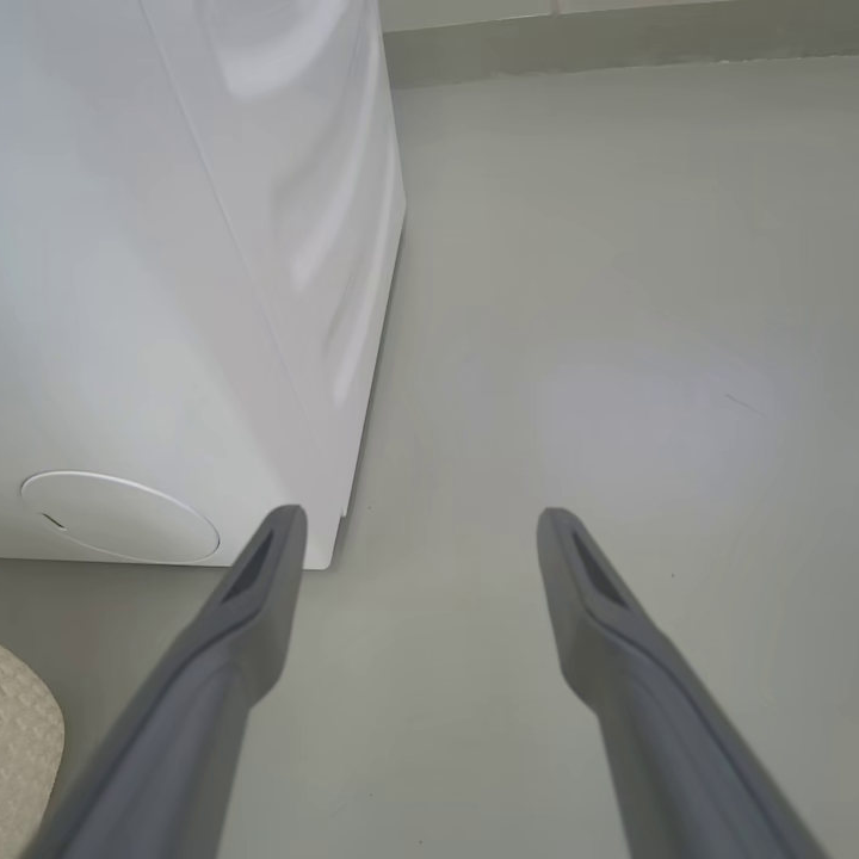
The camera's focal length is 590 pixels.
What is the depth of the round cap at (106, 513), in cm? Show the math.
Real size ≈ 10.6 cm
Edges: (20, 489), (219, 546)
Size in the image = √((219 − 20)² + (546 − 489)²) = 207 px
Distance = focal length × real size ÷ size in the image = 590 × 10.6 ÷ 207 = 30.2 cm
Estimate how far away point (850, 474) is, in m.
0.362
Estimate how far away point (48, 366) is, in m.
0.220
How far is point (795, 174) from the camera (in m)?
0.563
